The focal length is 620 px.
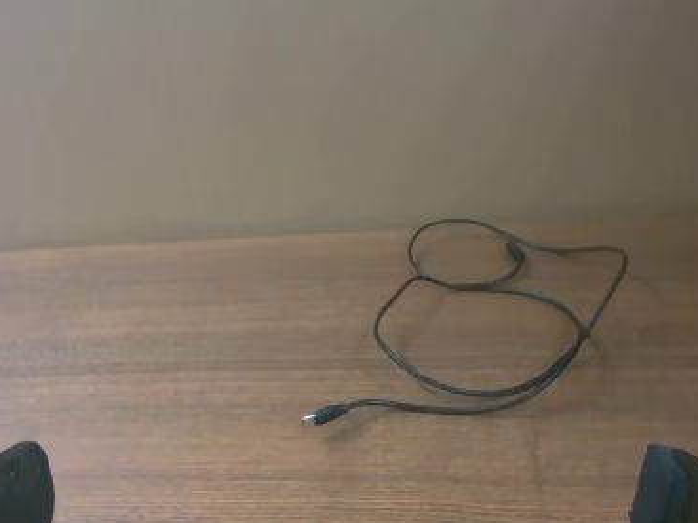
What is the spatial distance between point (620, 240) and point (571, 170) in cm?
8.5

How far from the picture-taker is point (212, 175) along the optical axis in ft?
2.062

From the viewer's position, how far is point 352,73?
0.571m

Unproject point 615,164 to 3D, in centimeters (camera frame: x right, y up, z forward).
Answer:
(25.8, 9.4, 59.2)

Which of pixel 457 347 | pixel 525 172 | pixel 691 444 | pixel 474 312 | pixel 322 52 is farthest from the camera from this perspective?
pixel 525 172

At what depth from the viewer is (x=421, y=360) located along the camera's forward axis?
1.404 feet

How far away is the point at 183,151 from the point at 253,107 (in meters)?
0.087

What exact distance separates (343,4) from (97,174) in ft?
0.997

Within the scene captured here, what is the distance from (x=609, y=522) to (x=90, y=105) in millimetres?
562

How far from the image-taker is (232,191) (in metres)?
0.634

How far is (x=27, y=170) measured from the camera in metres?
0.640

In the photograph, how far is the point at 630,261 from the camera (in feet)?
1.718

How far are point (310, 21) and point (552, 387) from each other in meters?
0.375

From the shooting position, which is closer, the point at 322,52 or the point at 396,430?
the point at 396,430

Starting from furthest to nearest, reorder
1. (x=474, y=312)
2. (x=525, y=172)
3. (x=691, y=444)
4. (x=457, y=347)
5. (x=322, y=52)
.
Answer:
1. (x=525, y=172)
2. (x=322, y=52)
3. (x=474, y=312)
4. (x=457, y=347)
5. (x=691, y=444)

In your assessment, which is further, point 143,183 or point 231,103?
point 143,183

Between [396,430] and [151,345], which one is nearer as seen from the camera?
[396,430]

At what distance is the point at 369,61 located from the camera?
56.6 centimetres

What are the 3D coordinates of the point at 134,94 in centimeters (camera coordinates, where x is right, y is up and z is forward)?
(-20.8, 16.2, 59.5)

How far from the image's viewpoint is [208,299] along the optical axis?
0.535m

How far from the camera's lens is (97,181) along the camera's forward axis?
0.641m

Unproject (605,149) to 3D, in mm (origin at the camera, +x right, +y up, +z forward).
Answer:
(246, 108, 586)

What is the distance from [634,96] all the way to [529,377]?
0.315m
